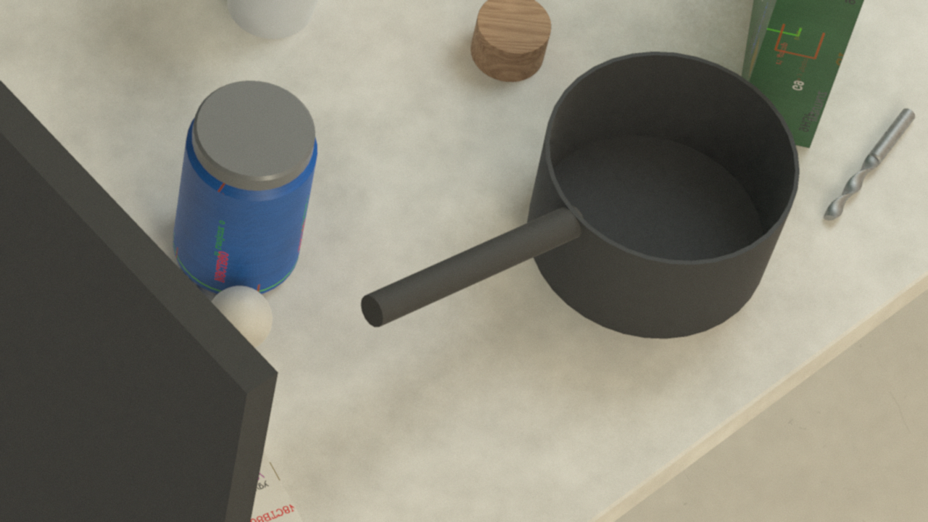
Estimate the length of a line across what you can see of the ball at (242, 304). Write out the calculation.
Real size: about 3.9 cm
Edge pixels: (227, 288), (268, 332)
Size in the image = sqrt((268 - 227)^2 + (332 - 288)^2) = 60 px
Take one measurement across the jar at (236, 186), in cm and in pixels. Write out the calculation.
Real size: about 8.3 cm
Edge pixels: (180, 179), (309, 197)
Size in the image = sqrt((309 - 180)^2 + (197 - 179)^2) = 130 px
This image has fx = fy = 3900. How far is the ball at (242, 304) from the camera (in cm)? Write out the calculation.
Depth = focal length * real size / size in the image = 3900 * 3.9 / 60 = 253.5 cm
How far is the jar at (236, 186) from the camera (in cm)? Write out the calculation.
Depth = focal length * real size / size in the image = 3900 * 8.3 / 130 = 249.0 cm
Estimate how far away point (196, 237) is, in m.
2.524
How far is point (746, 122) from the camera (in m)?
2.627
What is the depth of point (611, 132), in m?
2.670
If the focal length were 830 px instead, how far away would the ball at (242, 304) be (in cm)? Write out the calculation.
Depth = focal length * real size / size in the image = 830 * 3.9 / 60 = 54.0 cm
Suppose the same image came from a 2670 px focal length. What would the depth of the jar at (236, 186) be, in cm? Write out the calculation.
Depth = focal length * real size / size in the image = 2670 * 8.3 / 130 = 170.5 cm
